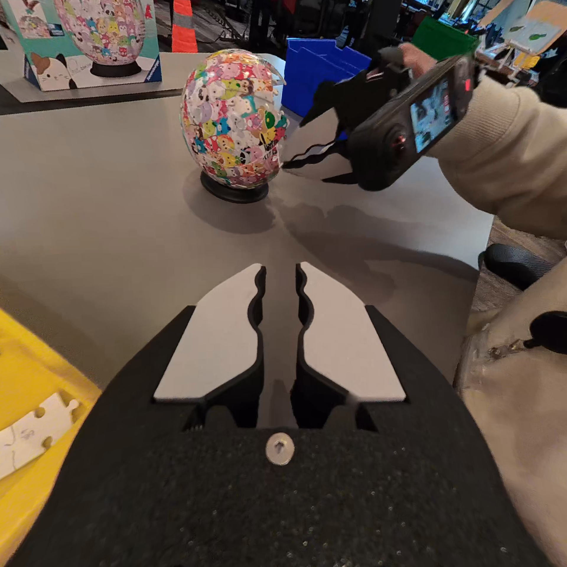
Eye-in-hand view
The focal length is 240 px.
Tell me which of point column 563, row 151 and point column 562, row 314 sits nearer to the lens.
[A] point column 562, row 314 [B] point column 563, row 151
A
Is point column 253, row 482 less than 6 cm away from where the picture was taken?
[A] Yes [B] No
A
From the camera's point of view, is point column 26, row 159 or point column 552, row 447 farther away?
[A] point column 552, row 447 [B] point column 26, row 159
B
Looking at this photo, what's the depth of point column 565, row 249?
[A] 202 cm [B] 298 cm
A
